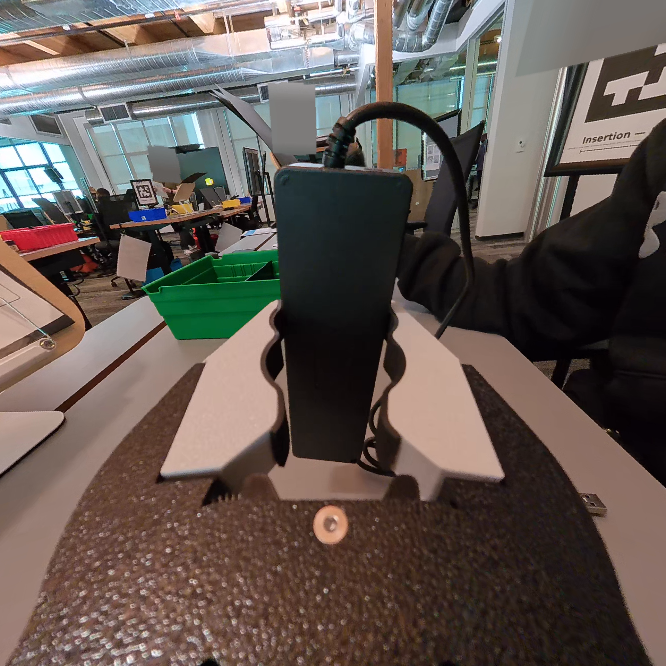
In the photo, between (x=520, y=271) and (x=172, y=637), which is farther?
(x=520, y=271)

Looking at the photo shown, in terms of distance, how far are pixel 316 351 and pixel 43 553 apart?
0.269 m

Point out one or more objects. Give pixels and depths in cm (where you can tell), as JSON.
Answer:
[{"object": "green bin", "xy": [201, 307], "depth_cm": 44.8}, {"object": "black rectangular USB hub", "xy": [342, 289], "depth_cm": 11.5}, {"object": "flat board", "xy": [21, 317], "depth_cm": 28.8}, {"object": "loose metal USB plug", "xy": [593, 505]}, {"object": "grey table", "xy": [109, 360], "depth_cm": 45.7}]

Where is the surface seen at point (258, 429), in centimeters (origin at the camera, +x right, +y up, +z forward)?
(-1.9, -2.5, 7.1)

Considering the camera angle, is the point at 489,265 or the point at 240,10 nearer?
the point at 489,265

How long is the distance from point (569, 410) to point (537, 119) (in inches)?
169.36

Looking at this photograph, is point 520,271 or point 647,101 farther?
point 647,101

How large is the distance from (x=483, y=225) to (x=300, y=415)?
4385 millimetres

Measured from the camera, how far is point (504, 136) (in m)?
3.246

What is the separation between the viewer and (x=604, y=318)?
13.09 inches

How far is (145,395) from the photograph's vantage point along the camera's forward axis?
36.5 centimetres

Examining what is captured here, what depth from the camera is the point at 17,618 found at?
0.576 ft

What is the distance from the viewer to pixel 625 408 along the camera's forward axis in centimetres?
29.1

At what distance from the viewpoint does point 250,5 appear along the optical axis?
3529 millimetres

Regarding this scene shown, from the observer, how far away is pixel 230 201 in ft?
16.247

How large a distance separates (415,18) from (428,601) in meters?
5.070

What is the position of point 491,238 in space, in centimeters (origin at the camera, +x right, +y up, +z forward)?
(221.8, 131.6, 390.5)

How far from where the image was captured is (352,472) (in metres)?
0.238
